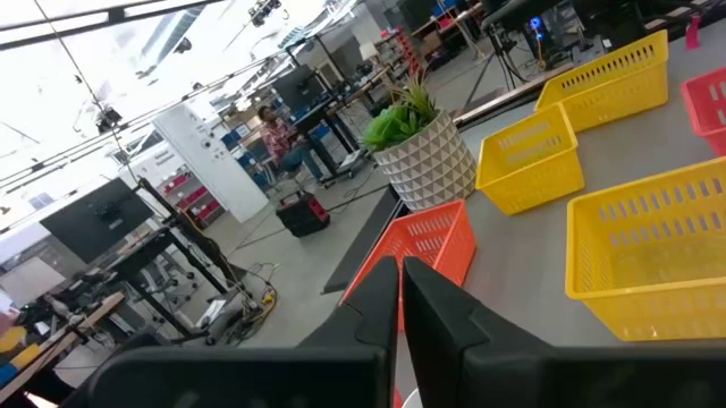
The depth of point <9, 282> is 90 inches.
Of point <427, 330> and point <205, 31>, the one farther from the camera is point <205, 31>.
Of point <701, 333> and point <633, 189>, the more distant from the viewpoint is point <633, 189>.
Point <9, 282> lies at a distance from point <701, 333> of about 127 inches.
The direct distance between point <205, 31> and point <440, 171> works out to 192 inches.
The depth at point <440, 171> is 21 inches.
